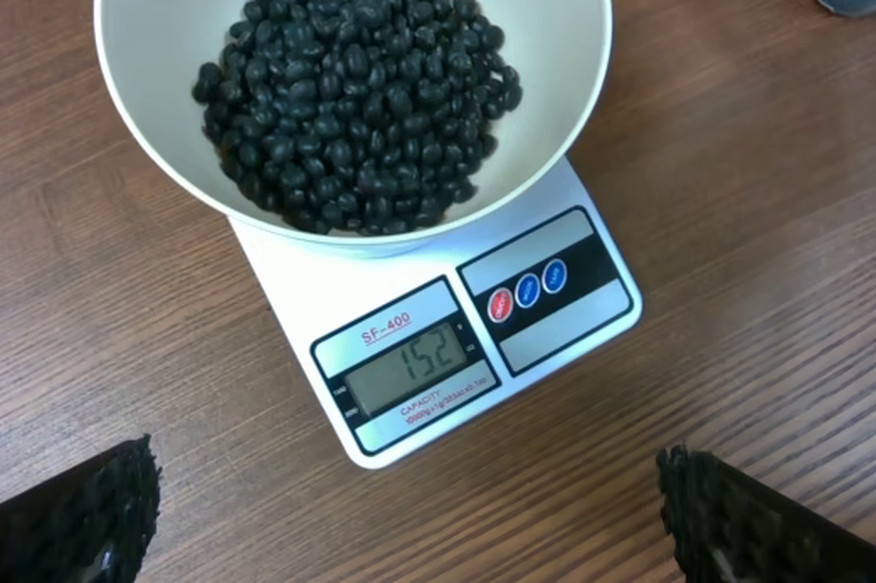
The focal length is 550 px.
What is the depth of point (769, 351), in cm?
27.2
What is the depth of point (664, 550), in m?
0.252
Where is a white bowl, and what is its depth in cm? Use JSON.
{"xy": [162, 17], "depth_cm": 20.1}
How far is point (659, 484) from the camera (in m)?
0.257
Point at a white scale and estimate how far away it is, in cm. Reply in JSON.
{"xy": [427, 330], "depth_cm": 24.3}
